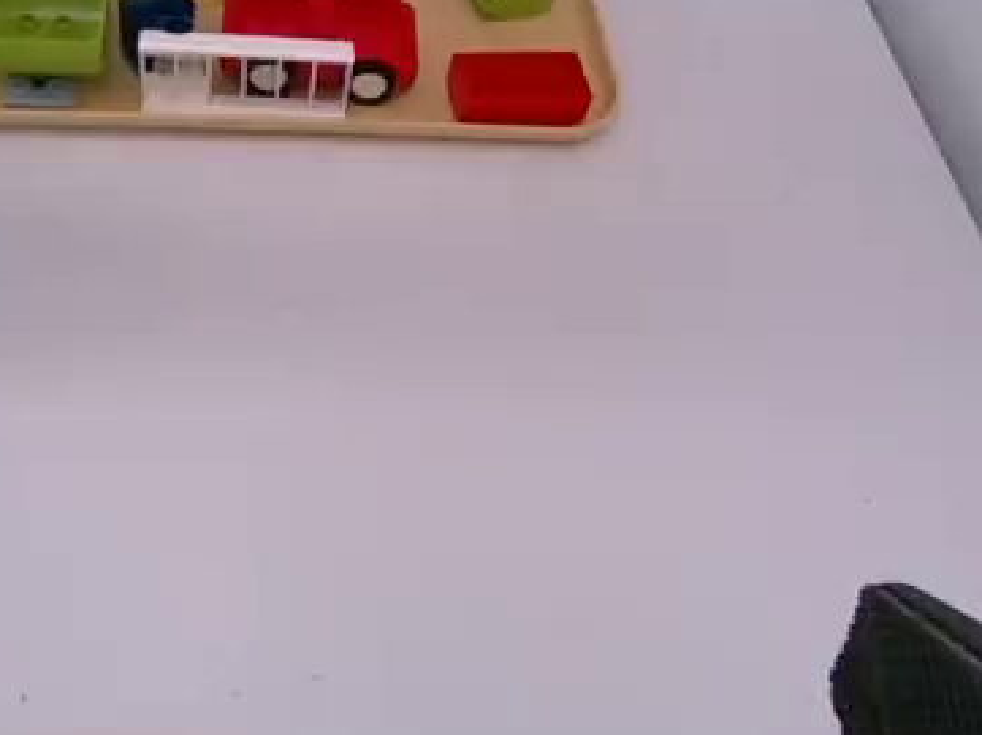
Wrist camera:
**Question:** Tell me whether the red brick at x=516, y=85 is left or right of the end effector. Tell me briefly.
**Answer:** The answer is right.

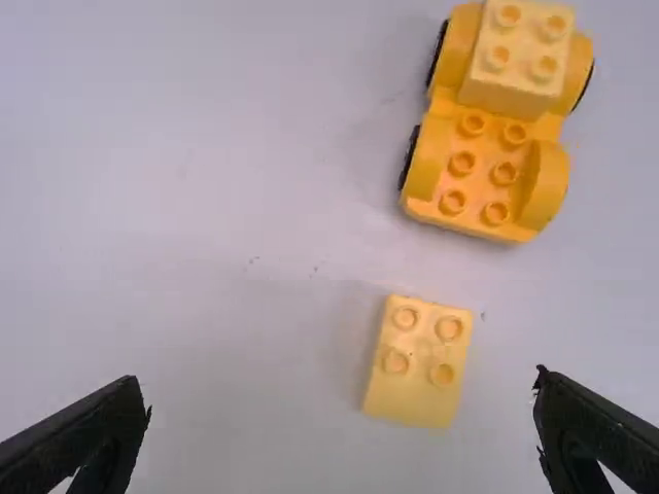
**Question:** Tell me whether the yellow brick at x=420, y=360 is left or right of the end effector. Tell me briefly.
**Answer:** The answer is right.

